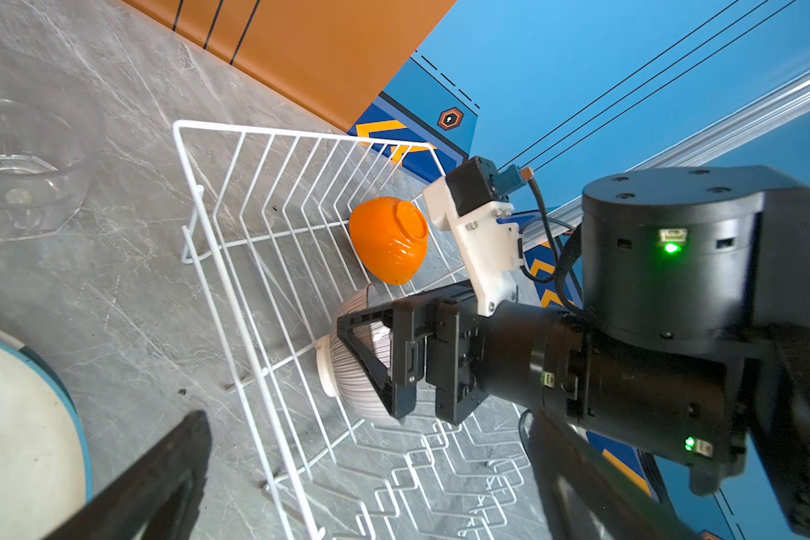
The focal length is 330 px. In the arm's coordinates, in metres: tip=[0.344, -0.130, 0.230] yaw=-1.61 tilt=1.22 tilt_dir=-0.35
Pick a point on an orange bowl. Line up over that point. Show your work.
Orange bowl: pixel (389, 231)
Spot straight below the gripper: (167, 476)
Gap right in the picture ≈ 0.150 m
Gap up in the picture ≈ 0.231 m
Picture right, in the arm's axes = (cos(yaw), sin(yaw)) = (cos(-1.61), sin(-1.61)) = (-0.039, -0.999)
Picture up, in the arm's axes = (-sin(yaw), cos(yaw)) = (0.999, -0.039)
Move = gap right * picture right + gap up * picture up = 0.150 * (-0.039, -0.999) + 0.231 * (0.999, -0.039) = (0.225, -0.159) m
New position = tip + move = (0.344, -0.130) + (0.225, -0.159) = (0.569, -0.289) m
Length of the move = sqrt(0.225^2 + (-0.159)^2) = 0.276 m
Already lined up (within 0.02 m)? 0.276 >= 0.02, so no
